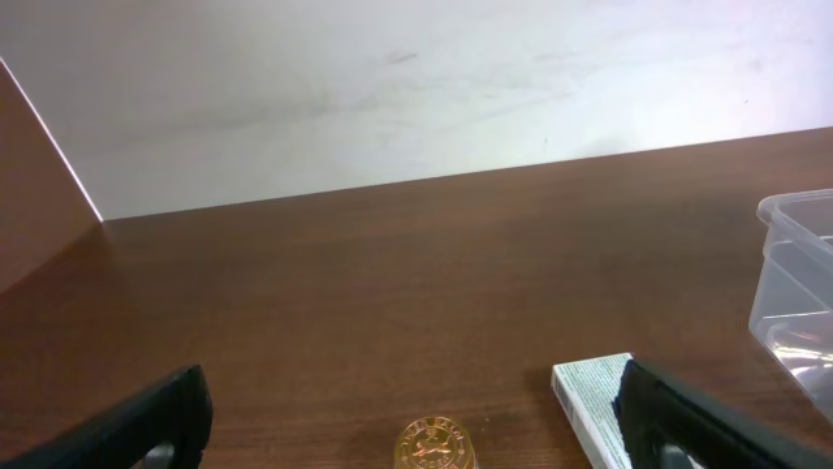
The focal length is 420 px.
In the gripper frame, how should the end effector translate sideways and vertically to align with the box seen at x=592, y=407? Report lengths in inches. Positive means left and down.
(-3.9, 4.7)
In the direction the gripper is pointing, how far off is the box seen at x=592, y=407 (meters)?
0.101
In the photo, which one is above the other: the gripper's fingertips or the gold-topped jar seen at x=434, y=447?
the gripper's fingertips
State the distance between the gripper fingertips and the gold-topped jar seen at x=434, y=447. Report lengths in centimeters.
13.0
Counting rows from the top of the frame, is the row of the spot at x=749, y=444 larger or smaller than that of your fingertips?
larger
